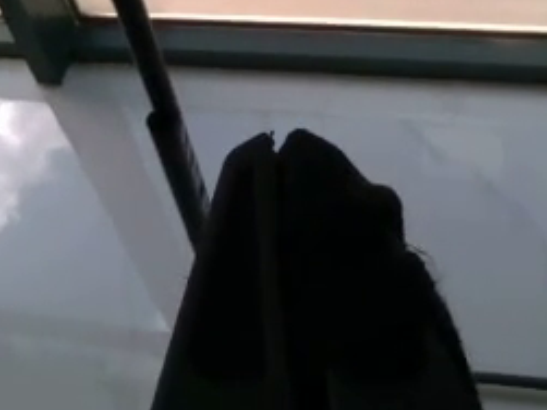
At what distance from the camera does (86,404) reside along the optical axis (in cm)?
122.5

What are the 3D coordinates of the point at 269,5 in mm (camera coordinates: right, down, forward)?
(-15, -431, 1526)

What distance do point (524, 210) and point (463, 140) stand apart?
0.605 feet

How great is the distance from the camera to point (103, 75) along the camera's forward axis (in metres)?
1.611

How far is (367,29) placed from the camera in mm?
1536

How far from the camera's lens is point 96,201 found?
143.5cm

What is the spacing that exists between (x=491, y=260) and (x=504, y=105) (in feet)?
1.162

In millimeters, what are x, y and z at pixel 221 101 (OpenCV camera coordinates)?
(-121, -227, 1546)

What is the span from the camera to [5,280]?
4.447 ft

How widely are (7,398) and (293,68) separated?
884 millimetres

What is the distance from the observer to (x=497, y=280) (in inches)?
50.90

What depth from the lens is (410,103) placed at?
4.931ft

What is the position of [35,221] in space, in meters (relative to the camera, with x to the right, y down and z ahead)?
(-0.491, 0.034, 1.422)

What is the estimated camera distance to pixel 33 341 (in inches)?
50.73

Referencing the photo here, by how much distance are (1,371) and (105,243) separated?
305 millimetres

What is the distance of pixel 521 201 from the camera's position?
1.368m
